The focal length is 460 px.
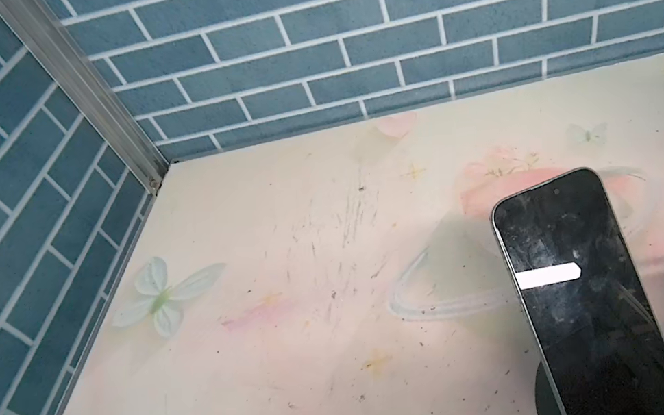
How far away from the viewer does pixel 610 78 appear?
0.512 meters

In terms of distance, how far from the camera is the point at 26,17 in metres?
0.604

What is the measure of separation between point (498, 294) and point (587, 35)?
14.73 inches

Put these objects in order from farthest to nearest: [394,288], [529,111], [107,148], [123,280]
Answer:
[107,148] → [123,280] → [529,111] → [394,288]

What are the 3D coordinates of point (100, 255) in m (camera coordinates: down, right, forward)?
(0.058, -0.272, 0.649)

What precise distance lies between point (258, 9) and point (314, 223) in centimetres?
25.0

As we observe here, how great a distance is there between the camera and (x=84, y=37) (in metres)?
0.647

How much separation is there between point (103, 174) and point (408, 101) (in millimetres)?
407

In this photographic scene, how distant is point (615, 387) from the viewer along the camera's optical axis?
22.9 centimetres

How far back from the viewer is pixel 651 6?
0.513 m

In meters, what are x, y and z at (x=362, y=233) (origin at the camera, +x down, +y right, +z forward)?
(0.028, 0.036, 0.488)

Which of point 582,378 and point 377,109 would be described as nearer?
point 582,378

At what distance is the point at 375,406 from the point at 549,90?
409mm

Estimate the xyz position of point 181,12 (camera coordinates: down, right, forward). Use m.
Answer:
(-0.207, -0.162, 0.608)

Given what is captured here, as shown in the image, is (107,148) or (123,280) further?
(107,148)

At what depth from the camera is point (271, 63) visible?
2.092 ft

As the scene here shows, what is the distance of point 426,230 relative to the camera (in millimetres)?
458

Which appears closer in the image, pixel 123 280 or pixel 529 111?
pixel 529 111

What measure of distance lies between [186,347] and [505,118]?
0.412 metres

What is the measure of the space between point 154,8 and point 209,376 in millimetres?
401

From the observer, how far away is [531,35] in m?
0.561

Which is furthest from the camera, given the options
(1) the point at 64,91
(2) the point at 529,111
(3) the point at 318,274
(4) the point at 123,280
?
(1) the point at 64,91

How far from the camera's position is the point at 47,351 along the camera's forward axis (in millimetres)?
553
